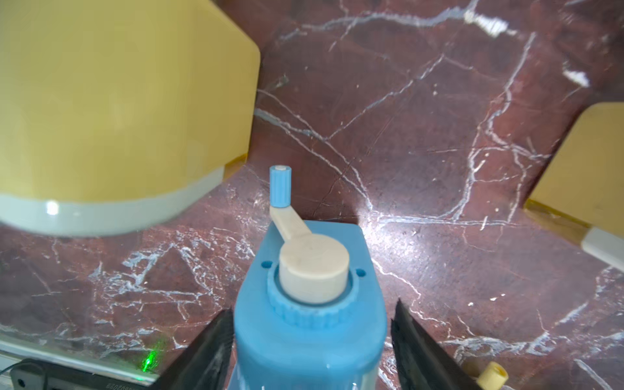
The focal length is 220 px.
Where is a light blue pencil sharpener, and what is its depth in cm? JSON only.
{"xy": [310, 325], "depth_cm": 6.9}
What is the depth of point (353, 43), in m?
0.107
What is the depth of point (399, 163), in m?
0.125
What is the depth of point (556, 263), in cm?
14.2
